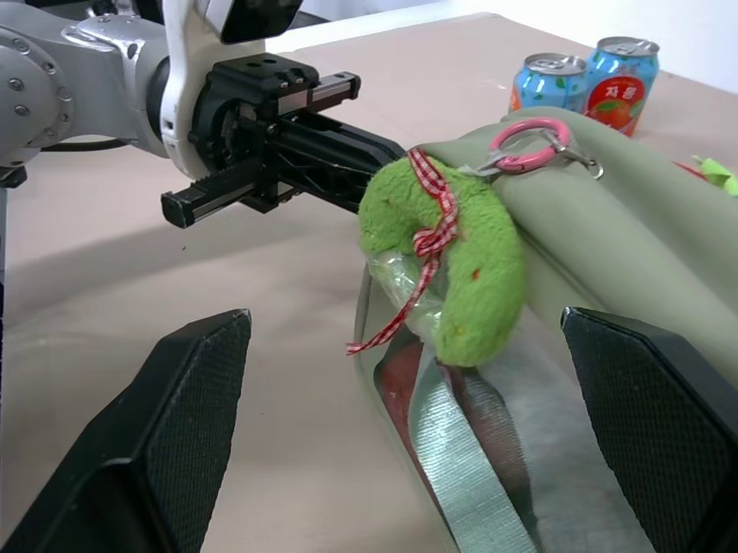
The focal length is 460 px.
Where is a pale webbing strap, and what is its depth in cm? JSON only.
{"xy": [480, 515], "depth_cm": 16.8}
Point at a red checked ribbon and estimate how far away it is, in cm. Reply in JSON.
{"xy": [429, 241], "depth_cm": 14.6}
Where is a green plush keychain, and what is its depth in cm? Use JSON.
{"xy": [486, 296], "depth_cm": 12.8}
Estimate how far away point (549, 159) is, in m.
0.138
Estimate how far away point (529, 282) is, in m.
0.132
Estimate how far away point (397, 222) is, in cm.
16.1
